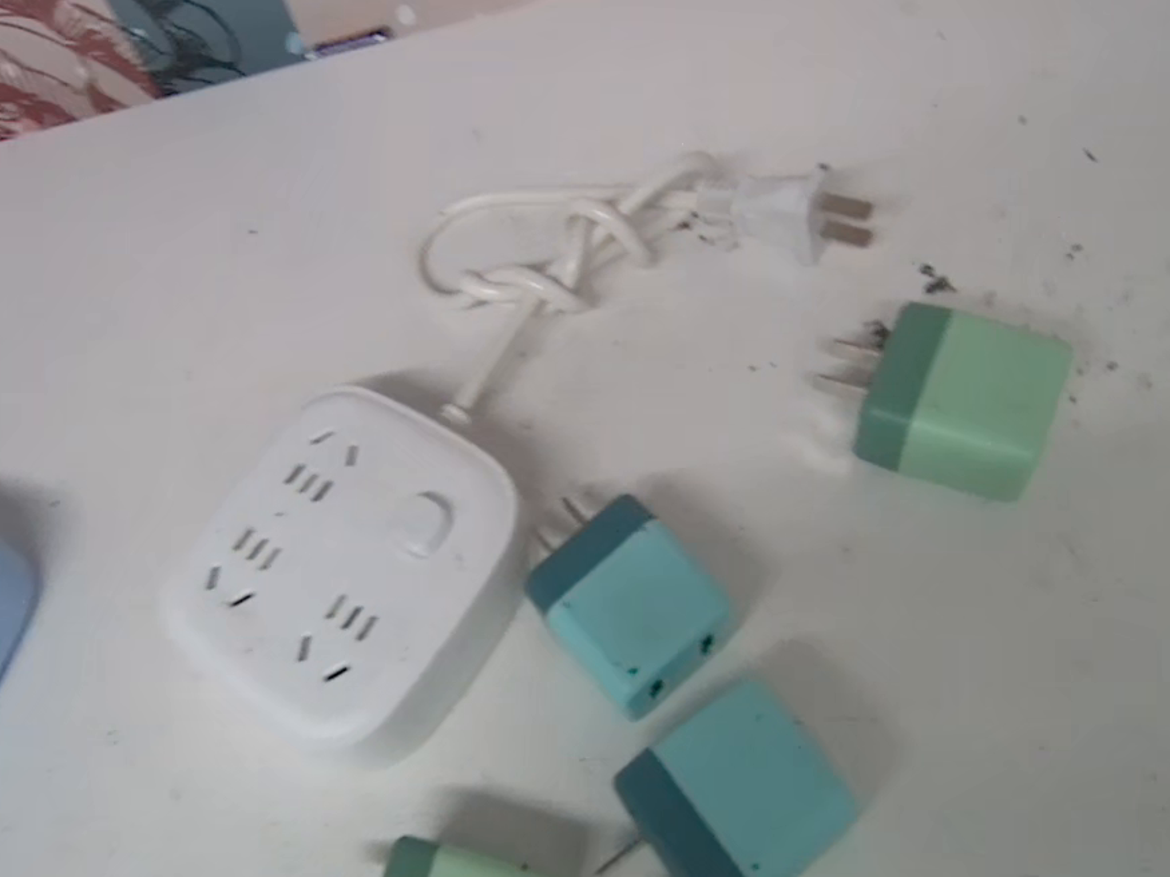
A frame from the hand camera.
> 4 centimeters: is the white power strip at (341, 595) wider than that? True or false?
True
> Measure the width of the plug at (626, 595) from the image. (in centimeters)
4.7 centimeters
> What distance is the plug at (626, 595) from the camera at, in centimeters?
24.2 centimeters
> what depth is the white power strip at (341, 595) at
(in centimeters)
26.2 centimeters
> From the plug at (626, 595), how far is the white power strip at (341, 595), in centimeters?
8.2 centimeters
